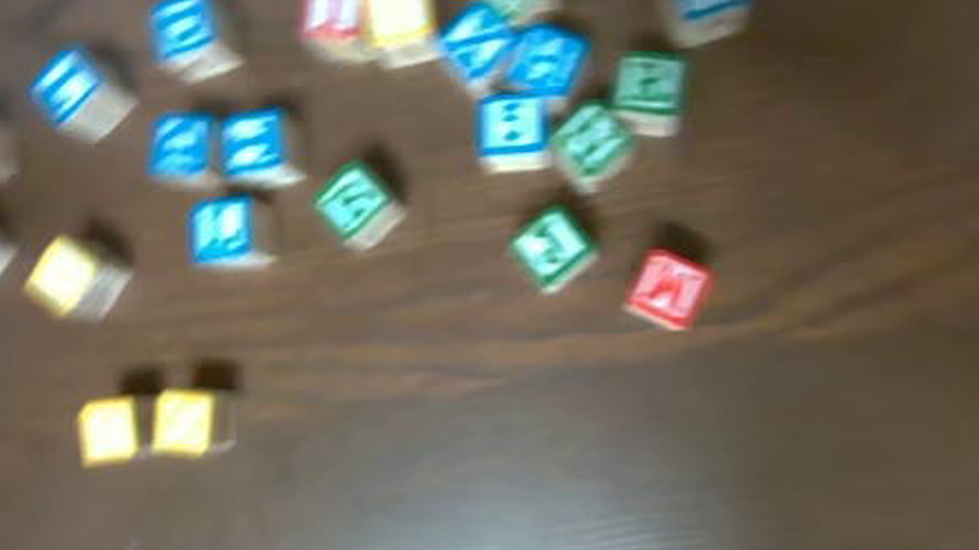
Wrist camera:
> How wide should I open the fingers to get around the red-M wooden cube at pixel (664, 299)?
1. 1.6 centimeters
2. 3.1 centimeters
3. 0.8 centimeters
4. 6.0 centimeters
2
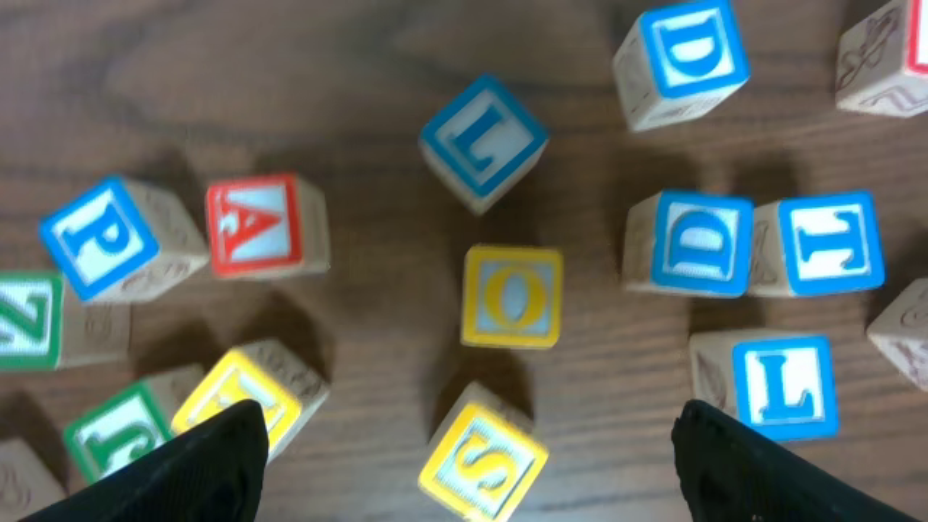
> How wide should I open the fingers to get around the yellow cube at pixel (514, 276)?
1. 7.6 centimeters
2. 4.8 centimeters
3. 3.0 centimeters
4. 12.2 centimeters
3
